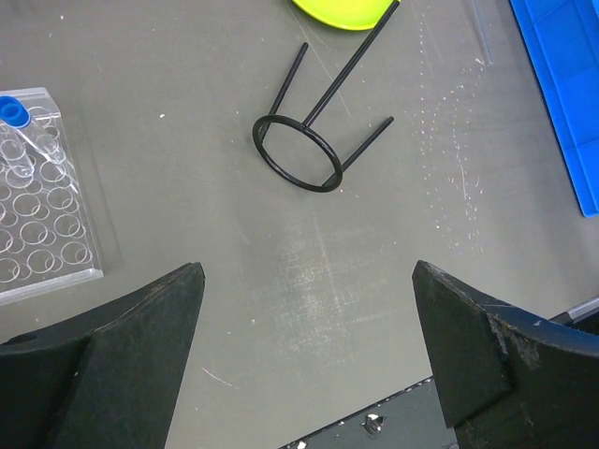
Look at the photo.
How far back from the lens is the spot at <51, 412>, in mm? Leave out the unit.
65
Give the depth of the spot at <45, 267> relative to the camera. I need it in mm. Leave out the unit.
236
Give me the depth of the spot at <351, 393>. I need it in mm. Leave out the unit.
315
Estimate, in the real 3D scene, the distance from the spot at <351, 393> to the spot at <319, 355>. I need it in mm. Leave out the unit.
44
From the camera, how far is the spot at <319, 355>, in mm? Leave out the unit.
311
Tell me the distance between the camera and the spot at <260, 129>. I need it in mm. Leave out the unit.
310
